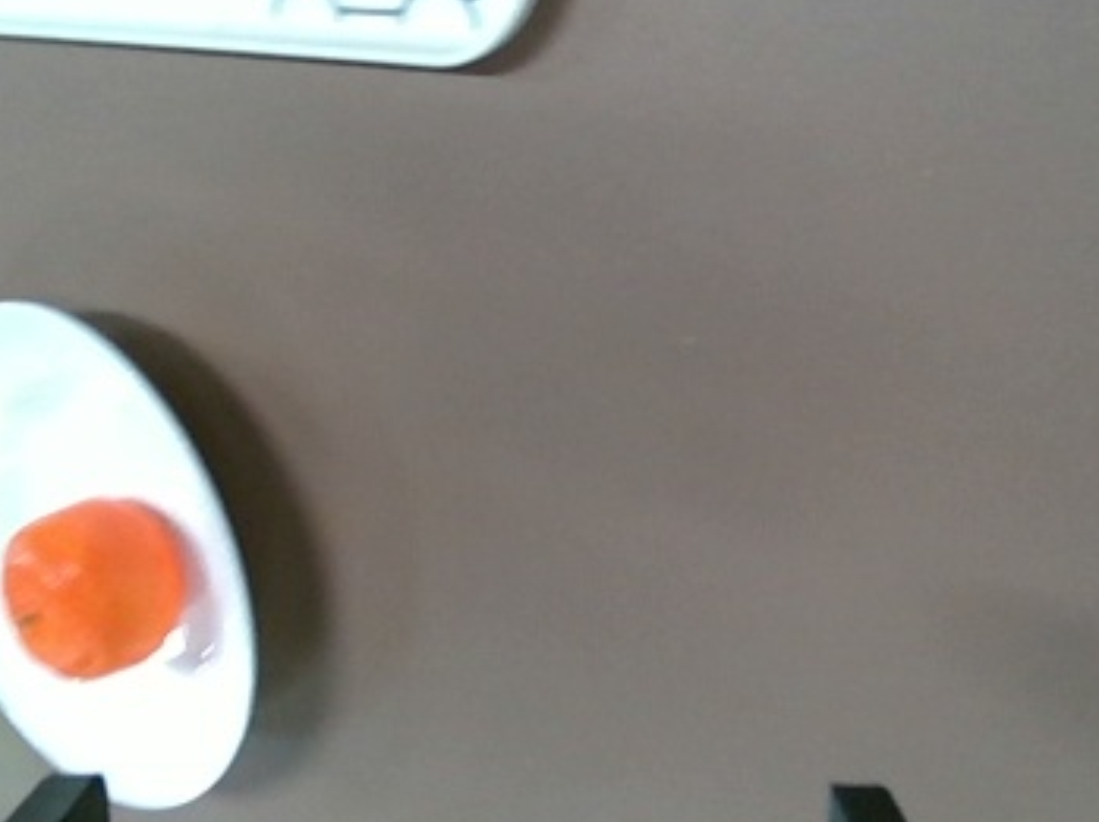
Would a finger opening of 9 cm be wide enough for the orange at x=99, y=568? Write 1 for yes and 0 for no.

1

Which vertical direction in the image is the white plate at x=36, y=417 from the orange at x=99, y=568? Answer up or down.

up

